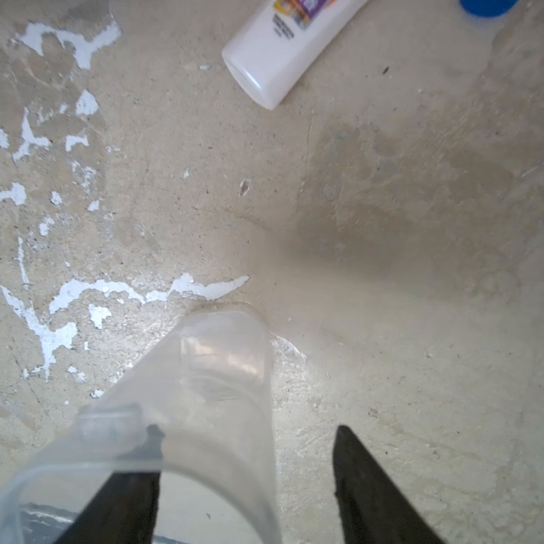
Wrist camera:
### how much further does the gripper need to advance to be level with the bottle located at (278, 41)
12.6 cm

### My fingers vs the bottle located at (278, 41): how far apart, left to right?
right: 1.6 cm

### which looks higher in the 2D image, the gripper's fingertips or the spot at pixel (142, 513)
the gripper's fingertips

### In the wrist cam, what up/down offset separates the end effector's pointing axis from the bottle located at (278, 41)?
up: 11.6 cm

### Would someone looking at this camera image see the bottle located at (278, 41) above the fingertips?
yes

